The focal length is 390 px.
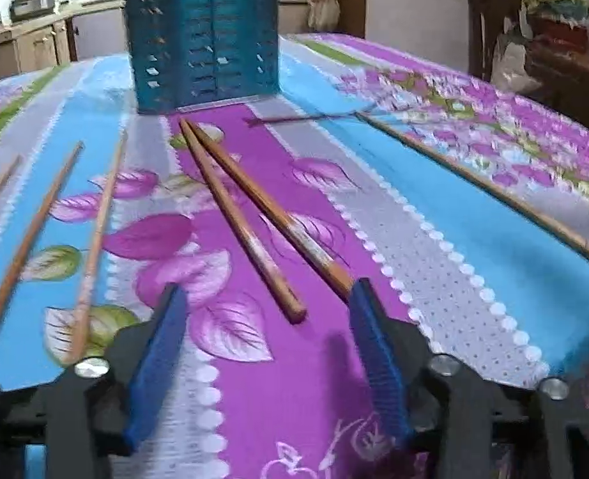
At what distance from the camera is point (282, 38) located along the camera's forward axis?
0.670 meters

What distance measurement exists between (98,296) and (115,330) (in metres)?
0.023

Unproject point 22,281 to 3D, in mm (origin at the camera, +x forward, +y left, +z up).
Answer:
(152, 127, -23)

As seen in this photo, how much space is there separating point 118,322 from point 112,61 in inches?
23.72

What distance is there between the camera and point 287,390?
0.394 feet

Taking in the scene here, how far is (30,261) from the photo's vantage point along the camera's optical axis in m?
0.164

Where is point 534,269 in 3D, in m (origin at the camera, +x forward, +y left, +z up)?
(0.163, -0.115, -0.017)

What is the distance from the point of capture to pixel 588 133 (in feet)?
1.041

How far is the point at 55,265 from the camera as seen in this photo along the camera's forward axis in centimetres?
16.3

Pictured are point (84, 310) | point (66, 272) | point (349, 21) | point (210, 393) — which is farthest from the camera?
point (349, 21)

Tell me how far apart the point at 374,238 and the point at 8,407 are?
162mm

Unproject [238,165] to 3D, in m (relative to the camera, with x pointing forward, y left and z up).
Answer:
(0.236, 0.034, 0.045)

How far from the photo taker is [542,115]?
13.74 inches

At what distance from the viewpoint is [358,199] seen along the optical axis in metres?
0.214

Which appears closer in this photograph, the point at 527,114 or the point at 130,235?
the point at 130,235

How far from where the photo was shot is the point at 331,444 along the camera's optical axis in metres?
0.104

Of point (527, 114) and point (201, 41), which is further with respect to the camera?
point (527, 114)

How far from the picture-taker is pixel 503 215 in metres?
0.200

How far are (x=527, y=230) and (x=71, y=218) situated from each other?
0.830 feet

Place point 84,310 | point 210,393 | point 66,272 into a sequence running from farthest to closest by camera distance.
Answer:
point 66,272, point 84,310, point 210,393

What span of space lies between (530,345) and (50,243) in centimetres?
22.5

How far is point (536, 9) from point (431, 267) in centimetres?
208.5

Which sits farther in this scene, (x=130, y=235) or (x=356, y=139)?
(x=356, y=139)
